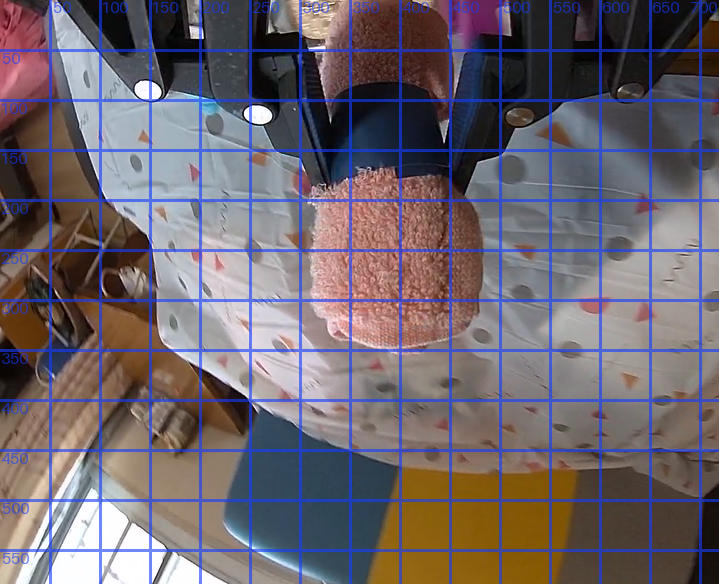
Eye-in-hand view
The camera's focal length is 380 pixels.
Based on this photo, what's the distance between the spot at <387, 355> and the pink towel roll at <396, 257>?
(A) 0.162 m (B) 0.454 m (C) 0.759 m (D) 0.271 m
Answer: B
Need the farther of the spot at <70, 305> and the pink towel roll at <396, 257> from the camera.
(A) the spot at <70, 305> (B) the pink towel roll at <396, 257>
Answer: A
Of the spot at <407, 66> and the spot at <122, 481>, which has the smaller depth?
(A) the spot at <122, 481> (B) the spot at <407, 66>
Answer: B
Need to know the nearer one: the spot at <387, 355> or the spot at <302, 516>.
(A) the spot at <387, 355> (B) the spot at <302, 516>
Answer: A
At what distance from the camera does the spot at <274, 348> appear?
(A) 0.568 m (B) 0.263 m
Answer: A
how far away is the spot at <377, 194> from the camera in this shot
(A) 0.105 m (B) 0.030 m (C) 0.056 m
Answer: A
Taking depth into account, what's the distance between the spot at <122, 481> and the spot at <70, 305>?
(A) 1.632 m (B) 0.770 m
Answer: B
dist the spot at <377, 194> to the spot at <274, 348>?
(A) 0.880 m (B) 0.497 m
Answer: B
